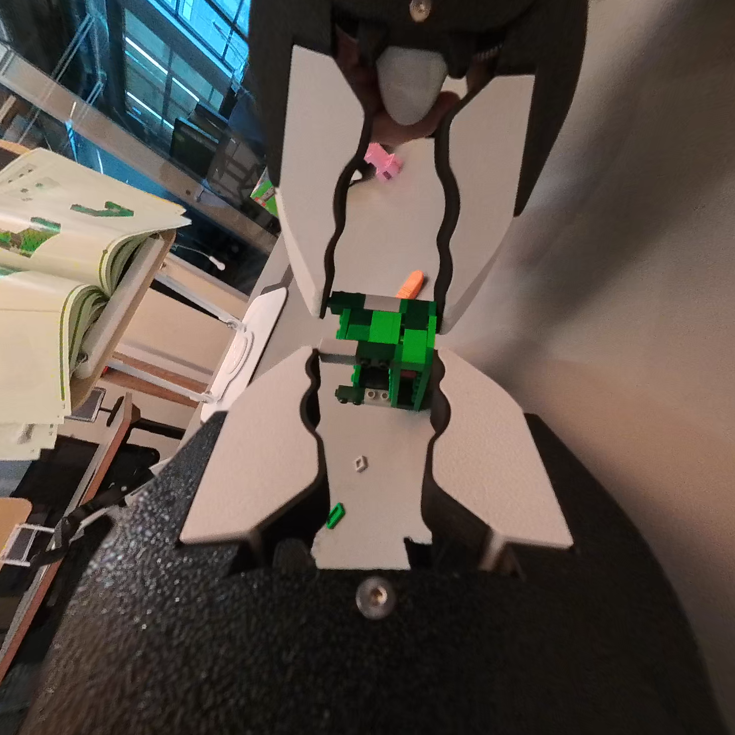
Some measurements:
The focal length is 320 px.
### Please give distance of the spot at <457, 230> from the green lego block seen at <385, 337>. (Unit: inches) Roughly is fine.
2

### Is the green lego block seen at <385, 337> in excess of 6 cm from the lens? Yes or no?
Yes

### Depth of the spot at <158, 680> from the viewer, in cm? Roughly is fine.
4

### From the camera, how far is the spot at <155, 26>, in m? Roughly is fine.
4.02

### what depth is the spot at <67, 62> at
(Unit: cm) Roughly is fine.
379

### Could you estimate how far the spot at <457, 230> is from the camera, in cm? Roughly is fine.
12

